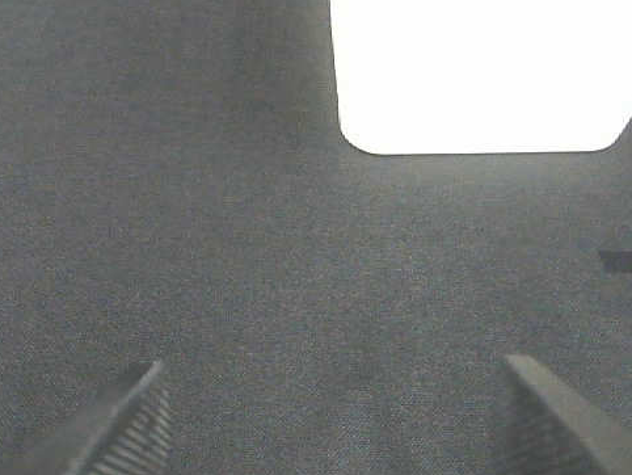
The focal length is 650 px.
The range from the camera to point (306, 197) is 45.7 centimeters.
Relative to the camera, point (105, 163) sits at a depth of 47.4 centimeters.
From where the picture was taken, point (363, 152) is about 48.5 centimeters away.
With point (426, 389) set to zero depth, point (492, 251) sits at 5.9 centimeters.
In the real scene, point (105, 163) and point (492, 251) are separated by 27.7 centimeters, point to point.
As the crow flies, point (306, 197) to point (426, 389) is 15.9 centimeters.
The distance from the camera to point (105, 114) is 50.5 centimeters.
